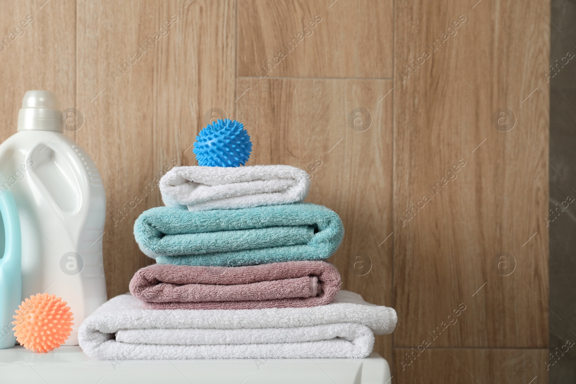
**Question:** Between the white terry towel @ column 235, row 332 and the surface at column 425, row 299, how much farther out is the latter? (in metres) Number only.
**Answer:** 0.288

**Question:** How far into the scene is the rolled white towel @ column 233, row 187, counting from the camera? (in metres) Number only.
**Answer:** 0.789

**Question:** What distance separates the turquoise folded towel @ column 239, row 235 from the camera? (in metres) Number only.
**Answer:** 0.771

**Question:** The detergent bottle cap @ column 40, row 112 — depth? (in metres) Number only.
**Answer:** 0.852

**Question:** Which of these is closer to the viewer: the blue dryer ball @ column 223, row 144 or the surface at column 385, row 171?
**Answer:** blue dryer ball @ column 223, row 144

